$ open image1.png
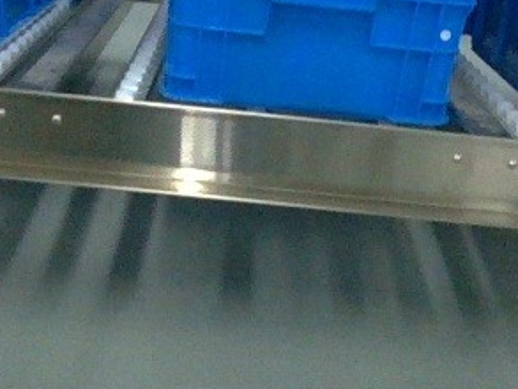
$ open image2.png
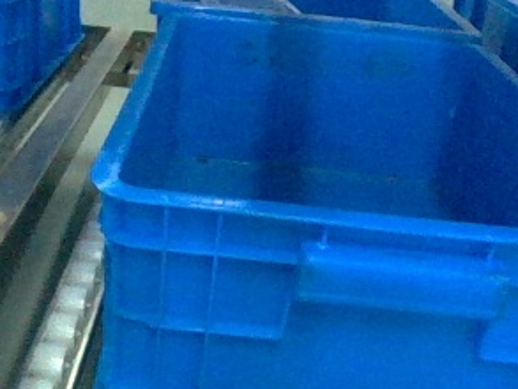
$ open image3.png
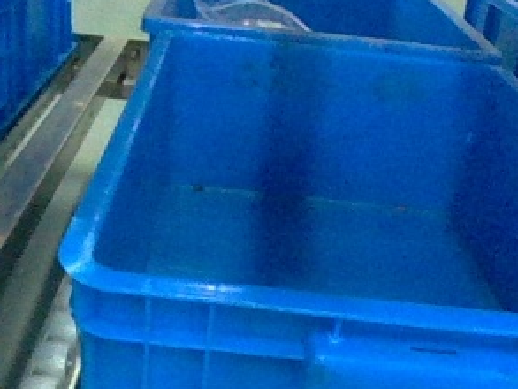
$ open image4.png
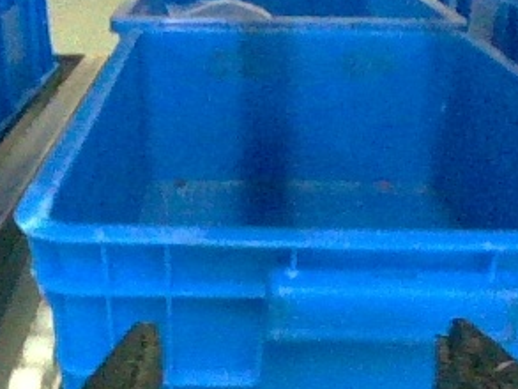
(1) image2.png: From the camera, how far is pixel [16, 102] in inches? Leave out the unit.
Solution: 33.9
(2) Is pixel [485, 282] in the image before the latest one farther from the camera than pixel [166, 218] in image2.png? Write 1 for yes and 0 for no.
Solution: 1
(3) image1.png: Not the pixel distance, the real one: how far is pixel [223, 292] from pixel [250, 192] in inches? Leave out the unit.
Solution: 13.3
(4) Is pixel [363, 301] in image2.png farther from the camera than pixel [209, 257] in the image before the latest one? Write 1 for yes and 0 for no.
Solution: 0
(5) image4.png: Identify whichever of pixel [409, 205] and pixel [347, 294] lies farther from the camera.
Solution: pixel [409, 205]
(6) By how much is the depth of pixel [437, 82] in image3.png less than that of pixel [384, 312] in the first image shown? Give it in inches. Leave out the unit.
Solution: 14.1
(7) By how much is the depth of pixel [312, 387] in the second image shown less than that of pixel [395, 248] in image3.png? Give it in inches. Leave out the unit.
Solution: 10.8
